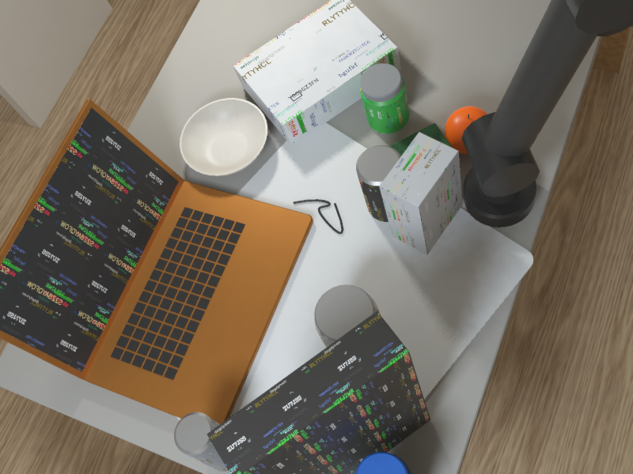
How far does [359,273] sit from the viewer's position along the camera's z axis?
1161mm

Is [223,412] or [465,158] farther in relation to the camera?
[465,158]

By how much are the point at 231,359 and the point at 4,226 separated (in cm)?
137.9

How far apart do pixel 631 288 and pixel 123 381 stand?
3.984 ft

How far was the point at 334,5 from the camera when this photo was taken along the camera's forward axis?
1.316 metres

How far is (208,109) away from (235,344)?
41.6 cm

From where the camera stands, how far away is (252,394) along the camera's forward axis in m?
1.114

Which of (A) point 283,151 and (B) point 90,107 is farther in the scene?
(A) point 283,151

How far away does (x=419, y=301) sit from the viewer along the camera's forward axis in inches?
44.24

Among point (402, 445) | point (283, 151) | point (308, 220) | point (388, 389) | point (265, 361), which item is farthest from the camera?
point (283, 151)

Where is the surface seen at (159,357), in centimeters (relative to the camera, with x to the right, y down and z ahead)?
(-23.2, 17.8, 115.4)

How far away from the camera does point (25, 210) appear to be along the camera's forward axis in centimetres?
106.8

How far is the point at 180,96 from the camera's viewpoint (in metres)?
1.380

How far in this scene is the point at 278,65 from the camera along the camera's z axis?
1.283m

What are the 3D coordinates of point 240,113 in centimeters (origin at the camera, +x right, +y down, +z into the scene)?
(-12.7, -20.8, 131.4)

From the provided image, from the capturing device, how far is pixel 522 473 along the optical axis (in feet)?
5.524

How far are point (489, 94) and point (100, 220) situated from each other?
2.099ft
